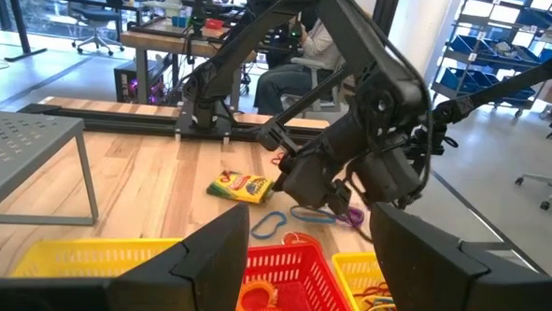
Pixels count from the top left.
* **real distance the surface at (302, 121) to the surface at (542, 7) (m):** 4.82
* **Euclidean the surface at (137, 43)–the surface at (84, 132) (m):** 1.32
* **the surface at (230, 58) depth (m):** 0.57
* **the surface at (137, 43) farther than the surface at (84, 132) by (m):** 1.11
